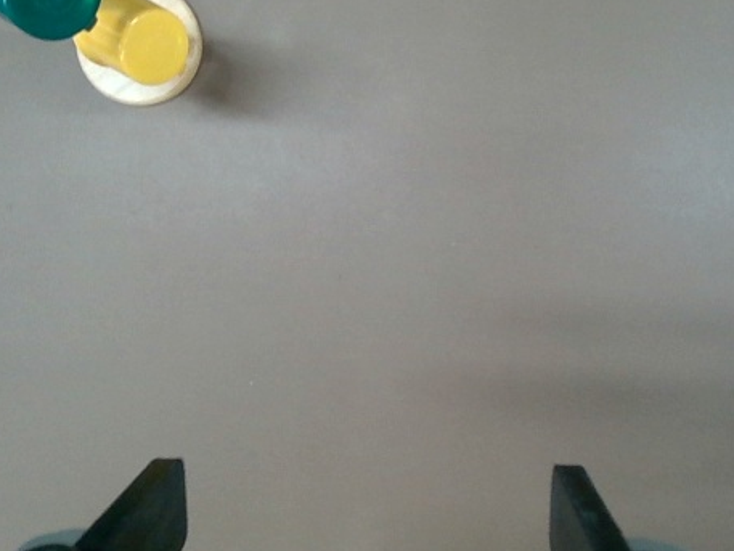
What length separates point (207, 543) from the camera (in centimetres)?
73.4

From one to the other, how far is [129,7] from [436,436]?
0.520 metres

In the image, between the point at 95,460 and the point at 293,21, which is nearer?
the point at 293,21

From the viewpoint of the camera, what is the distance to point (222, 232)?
0.696 meters

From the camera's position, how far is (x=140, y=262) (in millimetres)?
707

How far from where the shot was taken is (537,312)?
677mm

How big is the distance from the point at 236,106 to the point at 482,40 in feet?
0.899

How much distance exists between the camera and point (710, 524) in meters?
0.685

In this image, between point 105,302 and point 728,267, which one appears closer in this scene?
point 728,267

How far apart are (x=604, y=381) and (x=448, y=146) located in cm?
31.2

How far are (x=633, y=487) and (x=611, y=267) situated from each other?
25.3 centimetres

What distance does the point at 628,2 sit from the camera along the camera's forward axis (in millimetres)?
636

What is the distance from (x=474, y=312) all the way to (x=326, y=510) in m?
0.283

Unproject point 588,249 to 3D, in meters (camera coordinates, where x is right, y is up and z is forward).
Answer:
(0.243, 0.028, 0.666)

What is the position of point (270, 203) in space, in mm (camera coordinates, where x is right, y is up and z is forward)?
(-104, 79, 689)

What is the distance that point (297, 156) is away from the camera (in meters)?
0.681

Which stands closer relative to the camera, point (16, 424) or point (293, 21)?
point (293, 21)

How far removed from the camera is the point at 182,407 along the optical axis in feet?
2.363

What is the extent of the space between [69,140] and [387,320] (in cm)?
40.1

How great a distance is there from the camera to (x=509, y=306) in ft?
2.227

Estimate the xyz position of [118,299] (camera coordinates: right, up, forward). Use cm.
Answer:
(-27.7, -2.7, 71.3)
